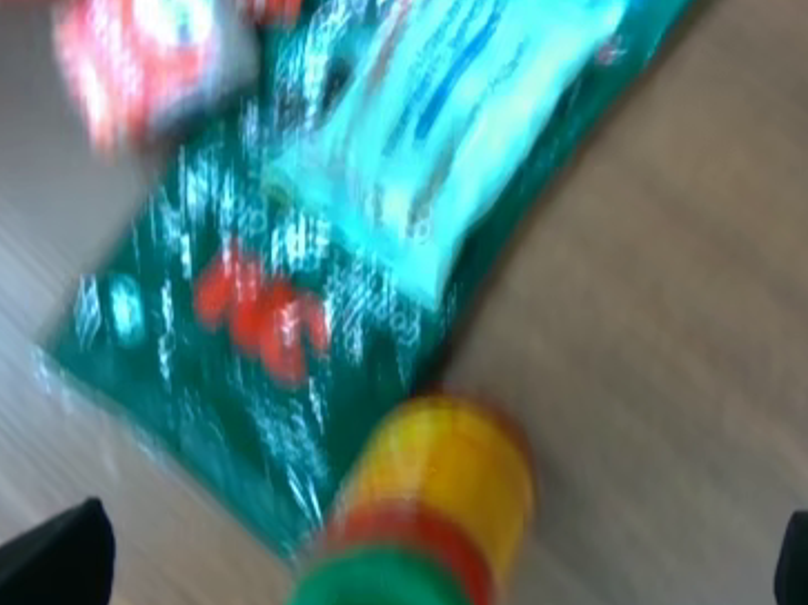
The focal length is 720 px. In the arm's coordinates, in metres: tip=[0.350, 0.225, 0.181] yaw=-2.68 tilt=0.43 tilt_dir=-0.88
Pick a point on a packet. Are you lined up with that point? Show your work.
Packet: at (156, 52)
Spot straight below the gripper: (497, 363)
Error right in the image ≈ -0.127 m
Error up in the image ≈ 0.117 m
Image right, in the arm's axes = (cos(yaw), sin(yaw)) = (cos(-2.68), sin(-2.68)) = (-0.895, -0.445)
Image up, in the arm's axes = (-sin(yaw), cos(yaw)) = (0.445, -0.895)
Move = error right × image right + error up × image up = -0.127 × (-0.895, -0.445) + 0.117 × (0.445, -0.895) = (0.166, -0.048) m
Target = tip + move = (0.350, 0.225) + (0.166, -0.048) = (0.516, 0.177) m
Distance to move = √(0.166² + (-0.048)²) = 0.173 m
Lined up (within 0.02 m)? 0.173 ≥ 0.02, so no
